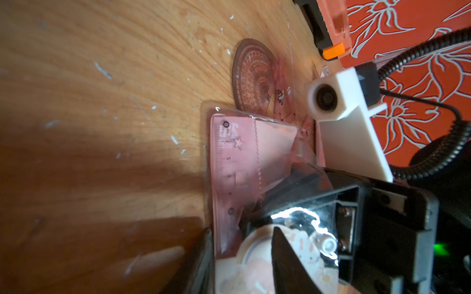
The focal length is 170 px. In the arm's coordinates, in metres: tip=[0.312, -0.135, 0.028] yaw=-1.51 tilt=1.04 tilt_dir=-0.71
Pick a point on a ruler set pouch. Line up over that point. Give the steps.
Ruler set pouch: pixel (242, 154)
Going straight down, the gripper lands at: (223, 231)
Offset right in the picture ≈ 0.015 m
Offset up in the picture ≈ 0.046 m
Picture right, in the arm's axes = (cos(yaw), sin(yaw)) = (cos(-1.51), sin(-1.51)) = (0.061, -0.998)
Picture up, in the arm's axes = (-sin(yaw), cos(yaw)) = (0.998, 0.061)
Move = offset right * picture right + offset up * picture up = 0.015 * (0.061, -0.998) + 0.046 * (0.998, 0.061) = (0.047, -0.012) m
Goal = tip + move = (0.312, -0.135) + (0.047, -0.012) = (0.359, -0.147) m
Distance to move = sqrt(0.047^2 + (-0.012)^2) = 0.049 m
Already lined up (within 0.02 m)? 0.049 >= 0.02, so no
